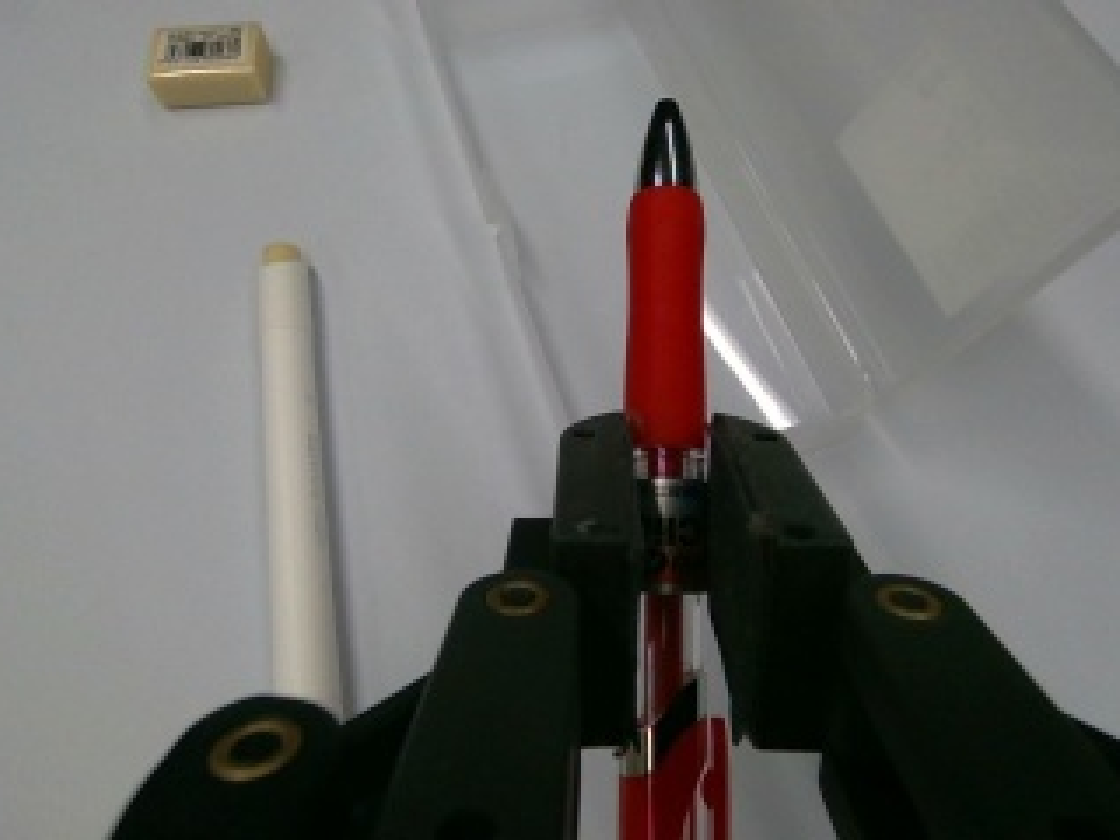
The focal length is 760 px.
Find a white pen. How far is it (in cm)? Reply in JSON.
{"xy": [306, 628], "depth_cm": 15.9}
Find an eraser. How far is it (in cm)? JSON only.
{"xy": [208, 61], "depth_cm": 22.9}
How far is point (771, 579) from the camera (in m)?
0.069
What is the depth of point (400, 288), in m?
0.209
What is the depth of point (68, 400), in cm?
19.2
